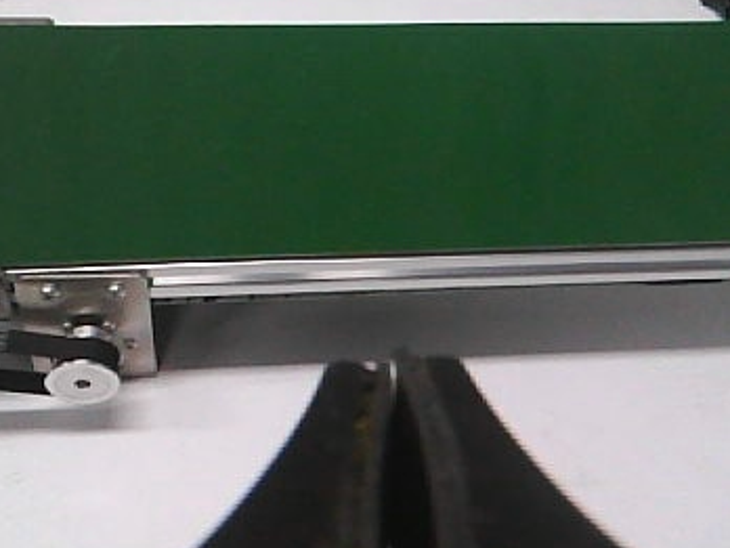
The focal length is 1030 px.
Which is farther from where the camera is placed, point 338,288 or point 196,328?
point 196,328

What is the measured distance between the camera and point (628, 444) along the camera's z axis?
437 mm

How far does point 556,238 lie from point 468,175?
0.05m

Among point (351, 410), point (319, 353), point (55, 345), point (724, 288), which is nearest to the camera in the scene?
point (351, 410)

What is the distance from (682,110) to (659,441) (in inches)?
5.91

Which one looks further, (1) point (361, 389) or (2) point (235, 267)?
(2) point (235, 267)

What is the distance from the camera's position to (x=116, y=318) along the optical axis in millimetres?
412

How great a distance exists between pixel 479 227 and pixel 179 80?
0.16m

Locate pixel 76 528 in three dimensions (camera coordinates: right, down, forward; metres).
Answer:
(-0.108, 0.095, 0.401)

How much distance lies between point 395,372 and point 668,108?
1.272 ft

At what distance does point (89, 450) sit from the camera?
42.2 cm

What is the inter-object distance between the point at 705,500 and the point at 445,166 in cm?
17.1

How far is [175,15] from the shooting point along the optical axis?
60.5 centimetres

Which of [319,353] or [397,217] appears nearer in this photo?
[397,217]

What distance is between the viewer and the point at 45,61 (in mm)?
467

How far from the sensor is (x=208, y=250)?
0.40 metres

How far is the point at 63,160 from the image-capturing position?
1.406 feet

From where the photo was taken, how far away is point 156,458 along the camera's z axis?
421 mm

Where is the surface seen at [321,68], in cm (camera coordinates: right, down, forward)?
(-2.0, -9.6, 47.5)

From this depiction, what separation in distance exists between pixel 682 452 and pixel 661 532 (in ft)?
0.13

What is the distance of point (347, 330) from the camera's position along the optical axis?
1.532 ft

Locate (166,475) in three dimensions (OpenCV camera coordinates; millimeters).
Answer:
(-78, 79, 417)

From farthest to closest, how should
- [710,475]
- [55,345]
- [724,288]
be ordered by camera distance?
1. [724,288]
2. [710,475]
3. [55,345]
